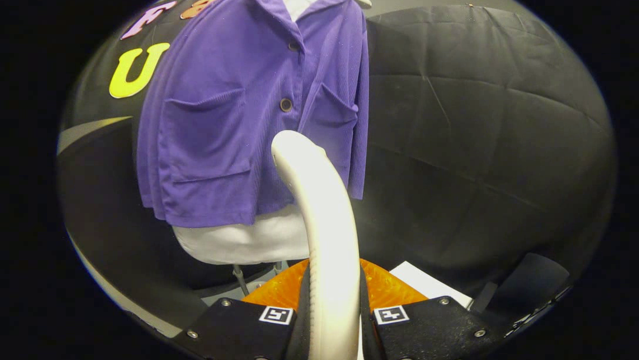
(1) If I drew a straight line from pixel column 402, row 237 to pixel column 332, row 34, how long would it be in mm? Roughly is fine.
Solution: 693 millimetres
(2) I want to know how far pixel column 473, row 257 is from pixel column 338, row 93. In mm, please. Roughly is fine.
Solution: 631 millimetres
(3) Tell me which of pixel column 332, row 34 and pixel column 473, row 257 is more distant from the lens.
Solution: pixel column 473, row 257
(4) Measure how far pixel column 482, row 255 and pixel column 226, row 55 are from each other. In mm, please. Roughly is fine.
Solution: 752 millimetres
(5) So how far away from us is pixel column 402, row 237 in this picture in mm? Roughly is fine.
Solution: 620 millimetres
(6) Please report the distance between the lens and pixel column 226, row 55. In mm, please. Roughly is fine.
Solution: 134 millimetres
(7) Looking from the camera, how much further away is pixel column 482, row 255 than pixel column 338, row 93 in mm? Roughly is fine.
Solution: 183 millimetres
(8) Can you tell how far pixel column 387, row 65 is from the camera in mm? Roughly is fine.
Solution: 596 millimetres
